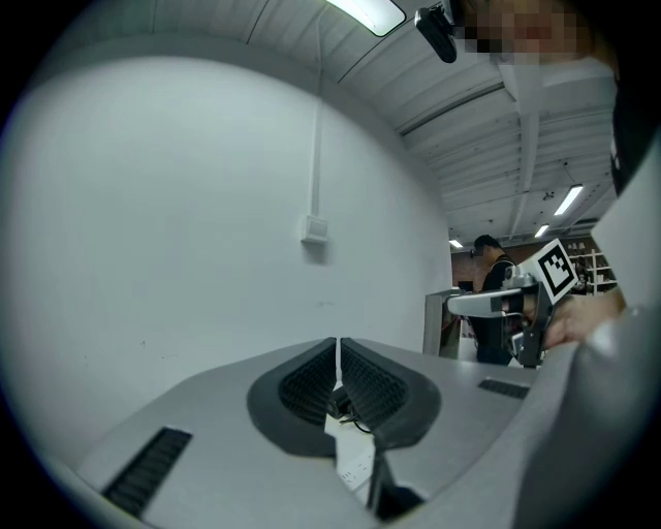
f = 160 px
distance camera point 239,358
37.6cm.
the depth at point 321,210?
59.6cm.
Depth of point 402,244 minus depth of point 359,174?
18.7cm.
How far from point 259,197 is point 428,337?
140.5cm.
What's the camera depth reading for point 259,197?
45.5cm.
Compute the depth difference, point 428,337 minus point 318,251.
47.6cm.
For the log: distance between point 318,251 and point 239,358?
43.8cm.
